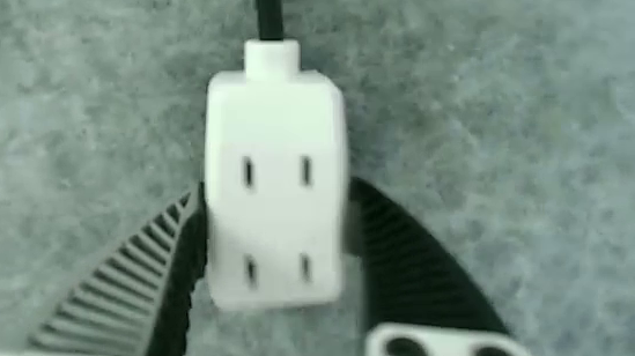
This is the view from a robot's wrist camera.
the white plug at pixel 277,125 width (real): 30 millimetres
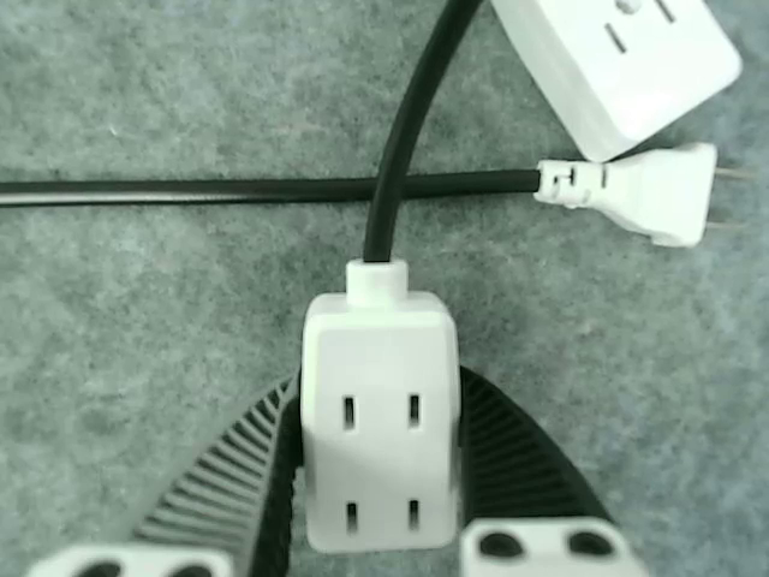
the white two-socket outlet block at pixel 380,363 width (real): 30 millimetres
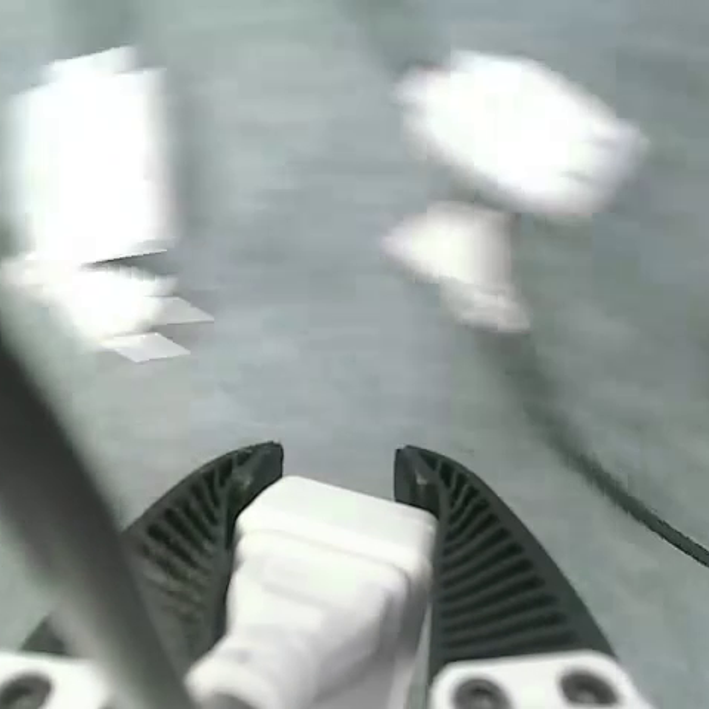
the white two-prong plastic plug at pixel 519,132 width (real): 42 millimetres
